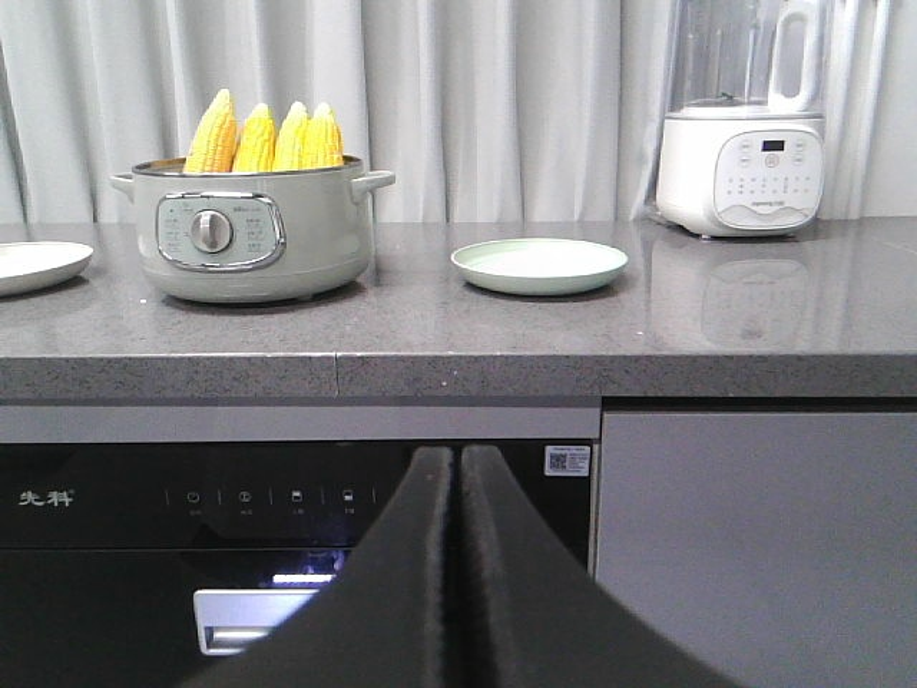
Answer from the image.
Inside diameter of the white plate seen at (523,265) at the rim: 7.1 inches
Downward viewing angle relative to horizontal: 20 deg
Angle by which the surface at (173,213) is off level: 79 deg
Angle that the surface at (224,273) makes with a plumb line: 13 deg
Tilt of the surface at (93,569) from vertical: 0 deg
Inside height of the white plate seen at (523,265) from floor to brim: 0.9 inches
